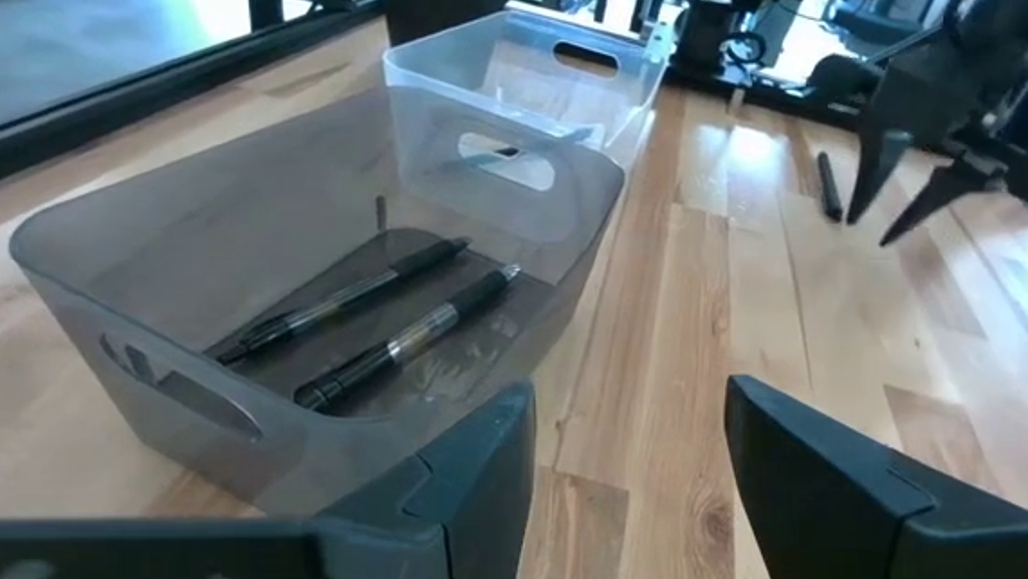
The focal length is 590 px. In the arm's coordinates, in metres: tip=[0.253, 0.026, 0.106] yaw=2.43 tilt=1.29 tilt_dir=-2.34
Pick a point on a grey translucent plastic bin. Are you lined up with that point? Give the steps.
Grey translucent plastic bin: at (168, 258)
Where the gripper would land, going straight down: below the image
Gap right in the image ≈ -0.153 m
Gap up in the image ≈ 0.108 m
Image right, in the arm's axes = (cos(yaw), sin(yaw)) = (cos(2.43), sin(2.43)) = (-0.757, 0.653)
Image up, in the arm's axes = (-sin(yaw), cos(yaw)) = (-0.653, -0.757)
Move = gap right × image right + gap up × image up = -0.153 × (-0.757, 0.653) + 0.108 × (-0.653, -0.757) = (0.045, -0.182) m
Goal = tip + move = (0.253, 0.026) + (0.045, -0.182) = (0.298, -0.156) m
Distance to move = √(0.045² + (-0.182)²) = 0.187 m
Lined up (within 0.02 m)? 0.187 ≥ 0.02, so no
